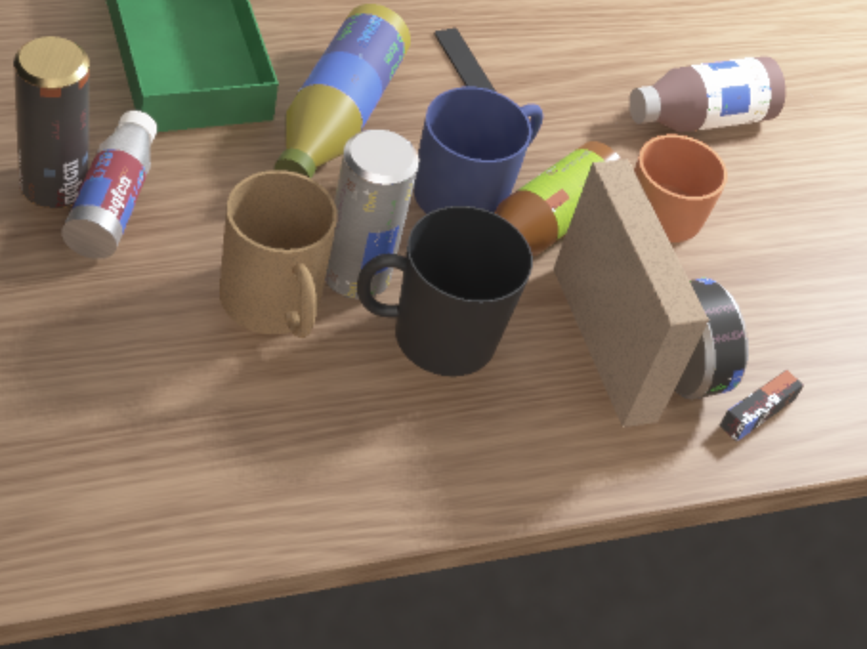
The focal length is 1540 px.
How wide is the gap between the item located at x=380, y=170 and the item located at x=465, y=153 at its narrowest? ~6.0 centimeters.
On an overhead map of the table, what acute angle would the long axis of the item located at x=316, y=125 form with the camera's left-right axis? ~70 degrees.
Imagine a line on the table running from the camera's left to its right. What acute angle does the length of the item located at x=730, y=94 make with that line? ~20 degrees.
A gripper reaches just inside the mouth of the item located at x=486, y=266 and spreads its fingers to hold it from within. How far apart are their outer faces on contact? ~8.6 centimeters.
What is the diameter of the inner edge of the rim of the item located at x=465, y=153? ~7.8 centimeters.
